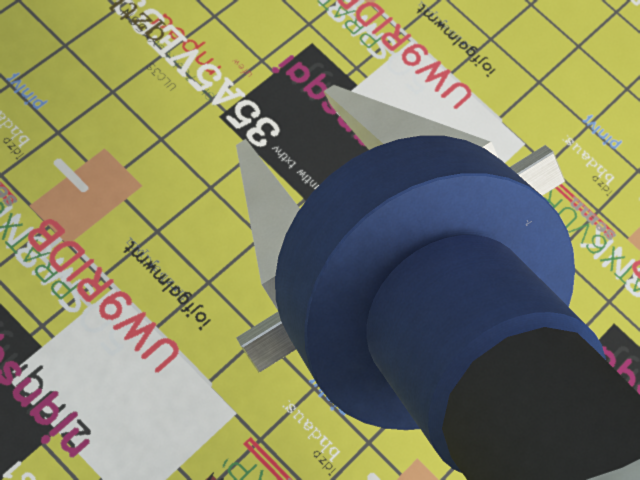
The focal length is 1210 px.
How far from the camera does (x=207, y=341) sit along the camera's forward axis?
0.566m

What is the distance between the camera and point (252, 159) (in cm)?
44.2

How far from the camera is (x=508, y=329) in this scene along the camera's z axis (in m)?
0.294

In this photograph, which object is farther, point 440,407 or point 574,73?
point 574,73

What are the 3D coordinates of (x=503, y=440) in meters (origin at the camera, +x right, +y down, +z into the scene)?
(0.042, 0.046, 0.274)

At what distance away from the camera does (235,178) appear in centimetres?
60.2

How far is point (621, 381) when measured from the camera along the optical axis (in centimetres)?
28.1

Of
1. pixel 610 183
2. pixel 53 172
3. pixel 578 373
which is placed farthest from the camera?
pixel 610 183

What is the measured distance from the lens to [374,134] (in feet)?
1.344

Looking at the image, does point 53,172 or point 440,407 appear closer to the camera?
point 440,407

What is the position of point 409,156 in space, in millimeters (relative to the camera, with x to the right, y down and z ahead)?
(25, -23, 337)

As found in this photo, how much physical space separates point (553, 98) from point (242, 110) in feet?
0.559

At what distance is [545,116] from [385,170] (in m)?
0.335

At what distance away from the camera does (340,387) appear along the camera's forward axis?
13.61 inches

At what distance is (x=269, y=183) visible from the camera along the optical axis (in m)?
0.418

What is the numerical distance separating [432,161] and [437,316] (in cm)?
4.9

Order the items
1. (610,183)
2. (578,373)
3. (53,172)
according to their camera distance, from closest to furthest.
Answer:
(578,373), (53,172), (610,183)

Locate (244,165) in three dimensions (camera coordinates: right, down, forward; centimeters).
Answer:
(-2.8, -2.7, 44.1)

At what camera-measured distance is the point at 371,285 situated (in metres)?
0.333

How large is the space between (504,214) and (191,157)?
292 mm

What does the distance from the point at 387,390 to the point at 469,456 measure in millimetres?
68

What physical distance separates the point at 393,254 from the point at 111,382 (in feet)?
0.837
